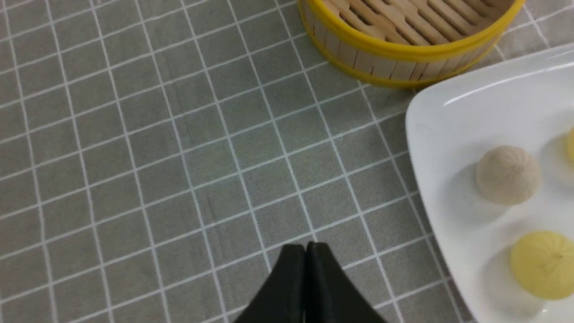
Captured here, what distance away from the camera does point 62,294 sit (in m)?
0.36

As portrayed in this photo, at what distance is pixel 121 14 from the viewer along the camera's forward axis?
46.2 cm

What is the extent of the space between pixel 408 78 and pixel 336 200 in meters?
0.14

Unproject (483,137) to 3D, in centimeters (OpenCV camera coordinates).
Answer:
(18.9, -2.8, 39.7)

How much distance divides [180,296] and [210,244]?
0.168 feet

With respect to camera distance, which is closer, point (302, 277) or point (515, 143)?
point (302, 277)

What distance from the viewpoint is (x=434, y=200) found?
1.238ft

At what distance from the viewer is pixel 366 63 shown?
1.229ft

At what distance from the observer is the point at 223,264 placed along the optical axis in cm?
37.0

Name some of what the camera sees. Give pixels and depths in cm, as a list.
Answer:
- yellow bun (544, 264): 32.7 cm
- plate (448, 125): 39.9 cm
- cream bun (508, 175): 35.1 cm

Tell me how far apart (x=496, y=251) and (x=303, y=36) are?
0.942 ft

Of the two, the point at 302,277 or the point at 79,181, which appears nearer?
the point at 302,277

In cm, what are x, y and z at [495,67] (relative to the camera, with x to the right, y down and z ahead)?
(20.5, -9.8, 40.6)

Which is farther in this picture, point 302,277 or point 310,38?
point 310,38

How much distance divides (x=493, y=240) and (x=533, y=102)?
0.485ft

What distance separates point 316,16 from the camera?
0.37 m

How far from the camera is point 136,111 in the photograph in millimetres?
422

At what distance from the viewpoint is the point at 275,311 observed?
0.08 metres
